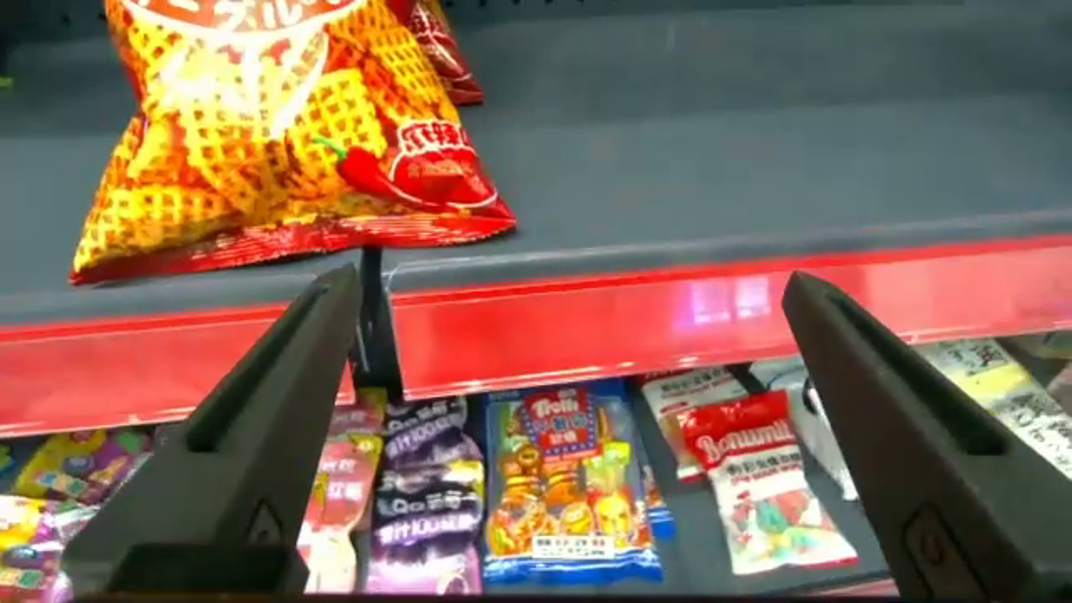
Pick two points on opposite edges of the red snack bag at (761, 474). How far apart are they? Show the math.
Real size ≈ 15.3 cm
Endpoints: (735, 403), (794, 563)
Apparent size = sqrt((794 - 735)^2 + (563 - 403)^2) = 171 px
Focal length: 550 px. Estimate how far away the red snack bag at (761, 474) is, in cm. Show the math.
Depth = focal length * real size / apparent size = 550 * 15.3 / 171 = 49.2 cm
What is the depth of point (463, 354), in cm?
19.2
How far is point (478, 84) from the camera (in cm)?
30.4
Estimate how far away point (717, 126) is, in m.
0.269
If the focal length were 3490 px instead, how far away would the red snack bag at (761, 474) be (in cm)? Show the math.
Depth = focal length * real size / apparent size = 3490 * 15.3 / 171 = 312.3 cm
